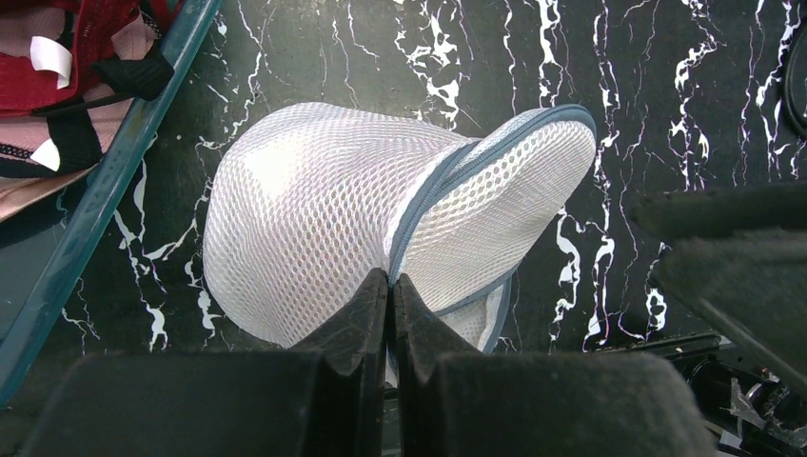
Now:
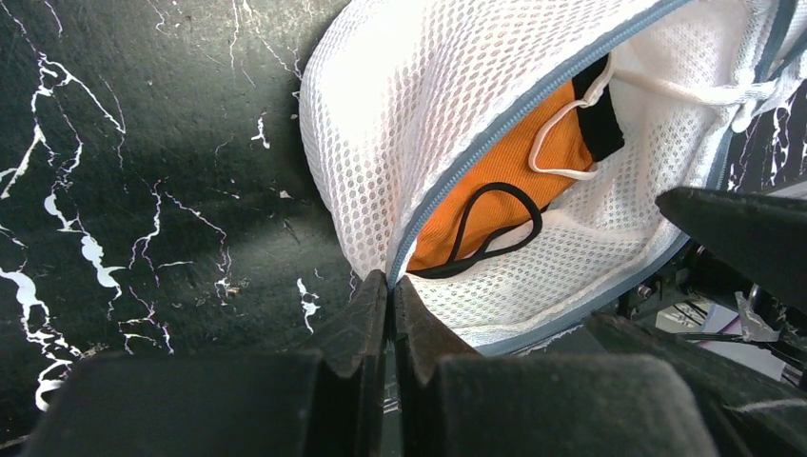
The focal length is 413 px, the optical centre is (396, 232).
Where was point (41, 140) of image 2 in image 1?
[194, 227]
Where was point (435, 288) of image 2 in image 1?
hidden
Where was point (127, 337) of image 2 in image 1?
hidden
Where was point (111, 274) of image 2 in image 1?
[211, 320]
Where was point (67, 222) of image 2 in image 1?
[194, 280]
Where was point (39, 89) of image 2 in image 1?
[201, 197]
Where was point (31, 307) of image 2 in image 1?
[158, 334]
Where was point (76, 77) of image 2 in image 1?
hidden
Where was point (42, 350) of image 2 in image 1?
hidden
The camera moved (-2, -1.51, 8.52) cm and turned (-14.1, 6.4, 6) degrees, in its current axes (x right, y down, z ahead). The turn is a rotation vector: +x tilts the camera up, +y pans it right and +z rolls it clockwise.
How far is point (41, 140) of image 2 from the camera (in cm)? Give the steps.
Same point in image 1: (194, 227)
Lens distortion: small
Without the rotation = (194, 227) rotated by (14.1, -6.4, -6) degrees = (121, 145)
Disparity in x = 121 − 41 = 80 px
Pixels from centre = 121 − 396 = -275 px
Depth = (focal length × move right − pixels from centre × move ahead) / disparity = (413 × (-2) − (-275) × 8.52) / 80 = (-826 − (-2343)) / 80 = 1517 / 80 = 19.0 cm
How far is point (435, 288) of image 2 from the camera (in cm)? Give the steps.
Same point in image 1: hidden, so can't triangulate
Depth by eye ≈ 17.5 cm
